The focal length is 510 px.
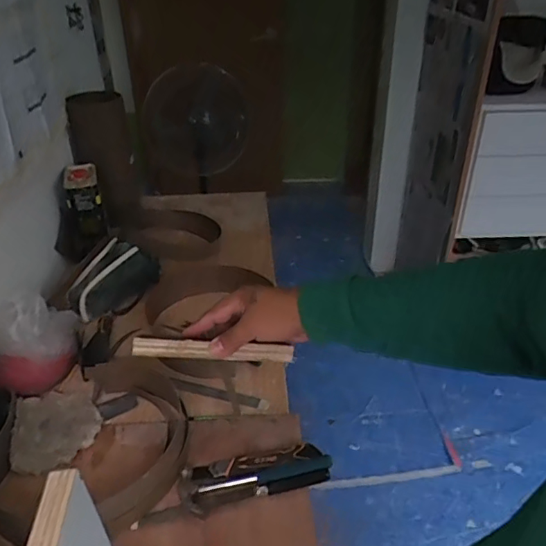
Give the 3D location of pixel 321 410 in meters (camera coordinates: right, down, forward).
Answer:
(0.166, 0.475, 1.761)

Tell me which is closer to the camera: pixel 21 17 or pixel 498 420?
pixel 21 17

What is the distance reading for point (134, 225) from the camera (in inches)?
63.43

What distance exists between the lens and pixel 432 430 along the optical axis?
1709 millimetres

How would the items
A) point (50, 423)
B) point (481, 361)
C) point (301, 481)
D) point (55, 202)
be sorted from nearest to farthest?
point (481, 361), point (301, 481), point (50, 423), point (55, 202)

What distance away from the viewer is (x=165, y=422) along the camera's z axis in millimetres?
998

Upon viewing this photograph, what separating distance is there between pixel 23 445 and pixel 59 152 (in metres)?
0.85

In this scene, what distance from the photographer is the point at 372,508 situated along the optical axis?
59.00 inches

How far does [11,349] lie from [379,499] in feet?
3.63

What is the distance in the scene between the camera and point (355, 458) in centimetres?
163.5

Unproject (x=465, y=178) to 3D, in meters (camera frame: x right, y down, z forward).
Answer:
(0.617, -0.303, 1.632)

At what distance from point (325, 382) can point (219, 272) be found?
26.97 inches

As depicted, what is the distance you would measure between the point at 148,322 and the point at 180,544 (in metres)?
0.46

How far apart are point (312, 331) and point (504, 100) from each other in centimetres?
136.4

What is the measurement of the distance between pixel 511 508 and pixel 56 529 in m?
1.52

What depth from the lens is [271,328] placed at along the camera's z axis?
526 mm

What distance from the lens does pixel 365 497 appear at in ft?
5.00

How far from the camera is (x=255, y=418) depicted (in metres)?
1.01

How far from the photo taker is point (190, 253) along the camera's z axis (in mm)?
1614

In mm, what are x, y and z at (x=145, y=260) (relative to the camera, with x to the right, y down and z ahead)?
(-328, -33, 1315)

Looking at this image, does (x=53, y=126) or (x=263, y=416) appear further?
(x=53, y=126)

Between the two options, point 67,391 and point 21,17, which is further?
point 21,17

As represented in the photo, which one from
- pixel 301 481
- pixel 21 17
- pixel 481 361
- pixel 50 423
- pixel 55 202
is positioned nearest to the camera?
pixel 481 361
